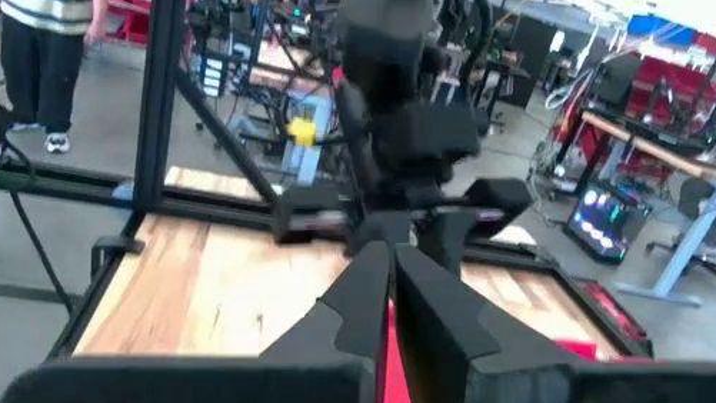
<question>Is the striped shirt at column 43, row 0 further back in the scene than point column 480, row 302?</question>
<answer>yes</answer>
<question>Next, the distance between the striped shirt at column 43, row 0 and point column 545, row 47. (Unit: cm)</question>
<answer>466.5</answer>
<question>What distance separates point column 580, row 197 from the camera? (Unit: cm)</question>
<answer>396.6</answer>
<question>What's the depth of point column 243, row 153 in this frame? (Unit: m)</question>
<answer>0.684</answer>
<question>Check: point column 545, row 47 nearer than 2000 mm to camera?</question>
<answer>no</answer>
